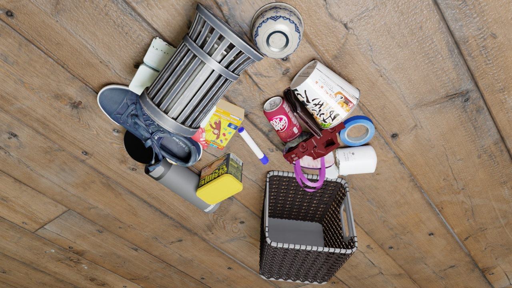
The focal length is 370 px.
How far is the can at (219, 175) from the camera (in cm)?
106.3
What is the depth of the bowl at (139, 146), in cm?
99.1
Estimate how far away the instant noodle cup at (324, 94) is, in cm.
84.6
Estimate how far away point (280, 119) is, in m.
0.902
